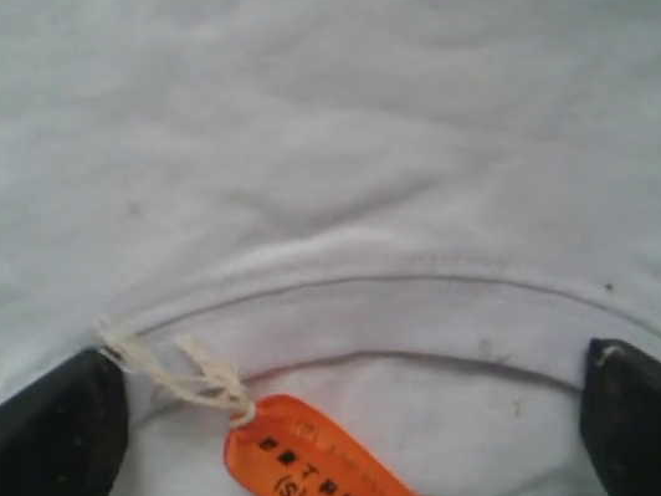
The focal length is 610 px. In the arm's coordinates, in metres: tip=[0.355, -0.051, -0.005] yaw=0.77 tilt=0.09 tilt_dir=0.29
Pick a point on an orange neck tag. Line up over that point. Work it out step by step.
Orange neck tag: at (326, 477)
Going straight down, the gripper lands at: (351, 365)
Gap right in the image ≈ -0.006 m
Gap up in the image ≈ -0.014 m
Image right, in the arm's axes = (cos(yaw), sin(yaw)) = (cos(0.77), sin(0.77)) = (0.718, 0.696)
Image up, in the arm's axes = (-sin(yaw), cos(yaw)) = (-0.696, 0.718)
Move = gap right × image right + gap up × image up = -0.006 × (0.718, 0.696) + (-0.014) × (-0.696, 0.718) = (0.005, -0.014) m
New position = tip + move = (0.355, -0.051) + (0.005, -0.014) = (0.360, -0.065) m
Distance to move = √(0.005² + (-0.014)²) = 0.015 m
Lined up to begin with (within 0.02 m)? 0.015 < 0.02, so yes
